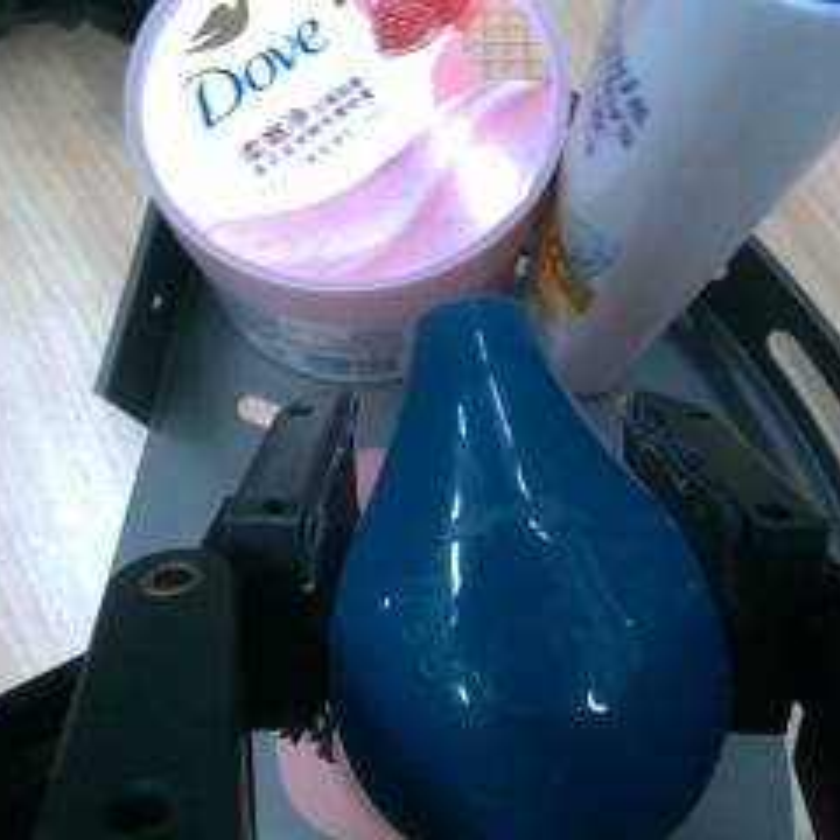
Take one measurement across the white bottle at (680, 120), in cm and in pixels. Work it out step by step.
Physical span: about 3.7 cm
Edge pixels: (600, 49), (775, 205)
Span in pixels = sqrt((775 - 600)^2 + (205 - 49)^2) = 234 px
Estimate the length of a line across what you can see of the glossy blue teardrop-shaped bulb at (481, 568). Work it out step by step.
Physical span: about 3.6 cm
Edge pixels: (344, 568), (701, 568)
Span in pixels = 701 - 344 = 357 px
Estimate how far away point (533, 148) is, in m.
0.161
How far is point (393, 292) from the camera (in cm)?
15.6
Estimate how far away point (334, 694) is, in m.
0.076
